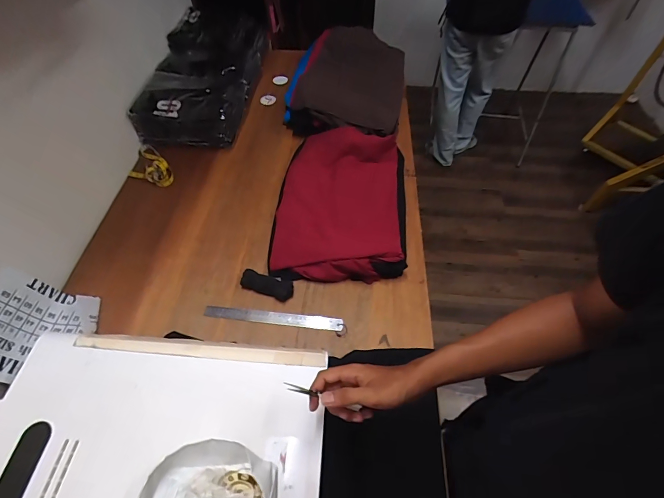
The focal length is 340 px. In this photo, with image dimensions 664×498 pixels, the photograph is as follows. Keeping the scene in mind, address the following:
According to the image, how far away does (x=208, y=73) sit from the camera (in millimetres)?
1184

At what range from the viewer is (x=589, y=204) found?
205.9cm

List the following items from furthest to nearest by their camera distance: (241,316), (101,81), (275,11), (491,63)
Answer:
(491,63) → (275,11) → (101,81) → (241,316)

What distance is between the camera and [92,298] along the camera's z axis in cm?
80.7

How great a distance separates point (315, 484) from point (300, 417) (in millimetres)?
89

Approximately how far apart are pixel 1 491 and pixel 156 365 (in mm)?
234

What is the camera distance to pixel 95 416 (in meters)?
0.523

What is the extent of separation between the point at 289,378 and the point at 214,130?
0.824 m

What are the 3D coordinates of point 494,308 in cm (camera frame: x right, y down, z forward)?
(81.0, 29.6, 169.8)

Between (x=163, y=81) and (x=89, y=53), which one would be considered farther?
(x=163, y=81)

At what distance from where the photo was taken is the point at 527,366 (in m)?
0.454

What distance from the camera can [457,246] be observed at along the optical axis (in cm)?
191.3

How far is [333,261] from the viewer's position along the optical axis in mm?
813

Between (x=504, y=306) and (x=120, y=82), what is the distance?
6.031ft

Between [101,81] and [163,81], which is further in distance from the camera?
[163,81]

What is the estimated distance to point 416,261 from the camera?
2.905ft

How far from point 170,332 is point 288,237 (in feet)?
1.164

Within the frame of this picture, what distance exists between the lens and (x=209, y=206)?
3.305ft

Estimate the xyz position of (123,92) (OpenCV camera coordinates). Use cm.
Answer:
(-64.2, -48.3, 105.0)

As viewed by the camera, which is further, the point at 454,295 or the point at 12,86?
the point at 454,295

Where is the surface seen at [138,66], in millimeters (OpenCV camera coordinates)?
(-606, -571, 1069)

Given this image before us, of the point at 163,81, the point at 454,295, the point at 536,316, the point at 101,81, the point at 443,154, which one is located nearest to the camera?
the point at 536,316

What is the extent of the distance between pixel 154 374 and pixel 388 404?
1.269 ft
